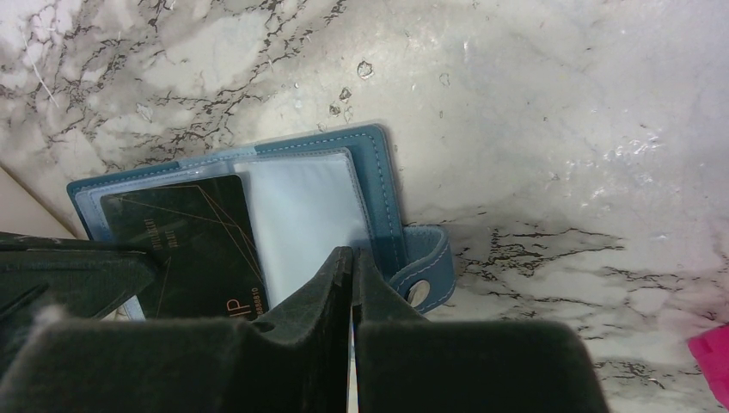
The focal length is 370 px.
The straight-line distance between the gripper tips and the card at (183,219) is 0.08 m.
